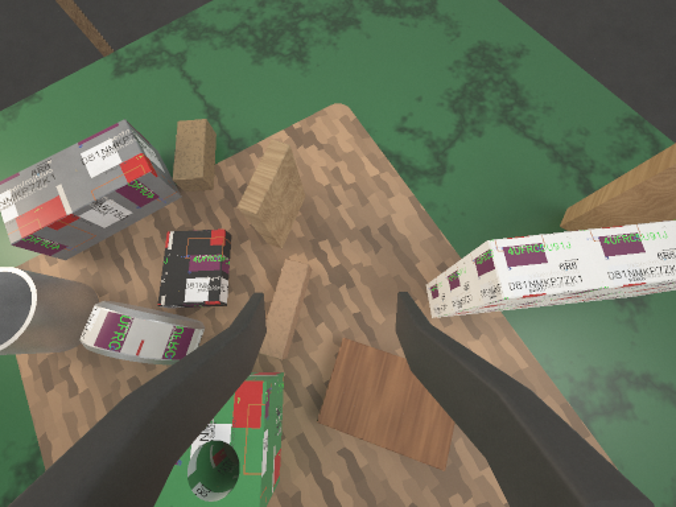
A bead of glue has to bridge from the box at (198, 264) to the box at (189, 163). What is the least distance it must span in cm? 5
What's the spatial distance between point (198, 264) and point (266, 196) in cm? 12
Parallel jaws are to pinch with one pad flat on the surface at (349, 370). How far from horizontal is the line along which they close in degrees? 90
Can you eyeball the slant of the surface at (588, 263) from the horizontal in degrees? 0
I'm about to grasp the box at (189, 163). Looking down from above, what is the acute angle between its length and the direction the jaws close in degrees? 87
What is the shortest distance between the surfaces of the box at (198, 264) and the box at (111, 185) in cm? 4
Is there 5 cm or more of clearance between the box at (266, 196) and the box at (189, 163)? yes
